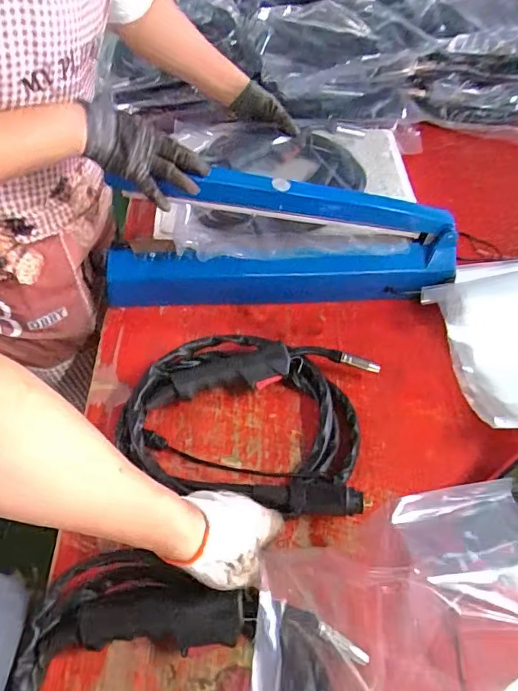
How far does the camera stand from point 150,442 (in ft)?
1.999

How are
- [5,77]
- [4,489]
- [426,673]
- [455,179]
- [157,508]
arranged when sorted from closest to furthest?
[4,489] < [157,508] < [426,673] < [5,77] < [455,179]

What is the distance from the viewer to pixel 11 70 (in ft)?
1.561

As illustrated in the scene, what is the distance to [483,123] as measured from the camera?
102.2cm

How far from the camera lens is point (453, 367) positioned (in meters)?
0.672

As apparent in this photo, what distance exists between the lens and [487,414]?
605mm

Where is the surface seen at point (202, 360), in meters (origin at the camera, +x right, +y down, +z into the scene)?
(-0.075, 0.020, 0.655)

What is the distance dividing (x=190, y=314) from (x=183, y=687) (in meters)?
0.466

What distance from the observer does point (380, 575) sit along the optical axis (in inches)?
18.49

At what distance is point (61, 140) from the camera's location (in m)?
0.509

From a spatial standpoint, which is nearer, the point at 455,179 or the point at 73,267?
the point at 73,267

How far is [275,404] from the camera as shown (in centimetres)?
66.0

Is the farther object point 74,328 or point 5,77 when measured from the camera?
point 74,328

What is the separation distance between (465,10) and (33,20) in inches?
39.48

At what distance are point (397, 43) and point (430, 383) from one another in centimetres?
62.7

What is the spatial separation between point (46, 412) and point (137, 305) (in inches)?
16.65

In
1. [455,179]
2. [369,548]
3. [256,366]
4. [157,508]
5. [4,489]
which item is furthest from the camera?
[455,179]

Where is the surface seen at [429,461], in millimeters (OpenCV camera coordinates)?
(210, 142, 606)

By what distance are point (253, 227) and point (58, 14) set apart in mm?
334

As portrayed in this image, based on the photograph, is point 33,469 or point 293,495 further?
point 293,495

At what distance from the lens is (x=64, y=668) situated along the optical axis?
480mm

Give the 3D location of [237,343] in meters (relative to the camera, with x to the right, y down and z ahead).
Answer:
(-0.030, -0.003, 0.673)

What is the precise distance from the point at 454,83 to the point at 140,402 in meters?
0.872
